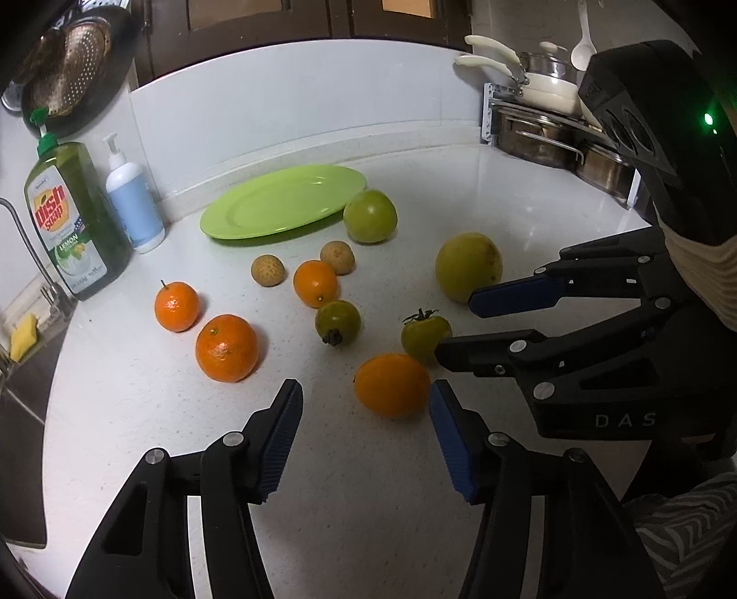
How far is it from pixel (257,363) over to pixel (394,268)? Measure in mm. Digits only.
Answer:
130
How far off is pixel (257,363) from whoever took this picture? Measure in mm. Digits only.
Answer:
173
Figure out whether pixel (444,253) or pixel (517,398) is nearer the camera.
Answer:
pixel (517,398)
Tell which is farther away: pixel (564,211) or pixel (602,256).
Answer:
pixel (564,211)
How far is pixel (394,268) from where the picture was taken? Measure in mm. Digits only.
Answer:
230
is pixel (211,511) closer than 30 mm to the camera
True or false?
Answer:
false
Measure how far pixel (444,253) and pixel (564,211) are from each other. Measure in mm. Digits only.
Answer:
284
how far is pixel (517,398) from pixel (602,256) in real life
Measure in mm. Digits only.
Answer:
93
